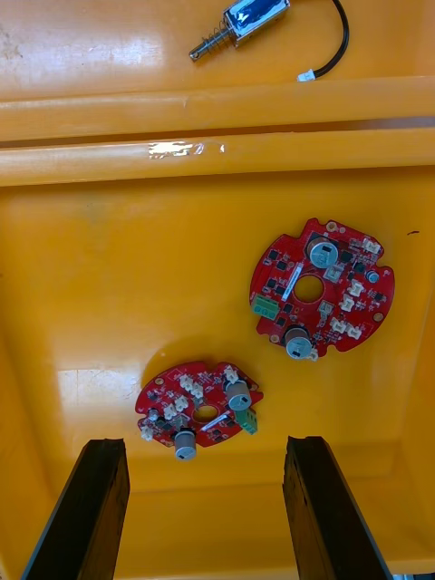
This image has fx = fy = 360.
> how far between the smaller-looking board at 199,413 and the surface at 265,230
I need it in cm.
14.7
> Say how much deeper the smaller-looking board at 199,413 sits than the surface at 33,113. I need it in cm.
13.2
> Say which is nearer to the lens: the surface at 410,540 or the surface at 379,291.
surface at 379,291
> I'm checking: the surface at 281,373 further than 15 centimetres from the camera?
Yes
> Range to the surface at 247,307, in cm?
24.5
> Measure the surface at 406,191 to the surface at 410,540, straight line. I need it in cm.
26.3
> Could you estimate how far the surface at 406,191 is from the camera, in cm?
21.9
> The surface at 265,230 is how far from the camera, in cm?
22.5
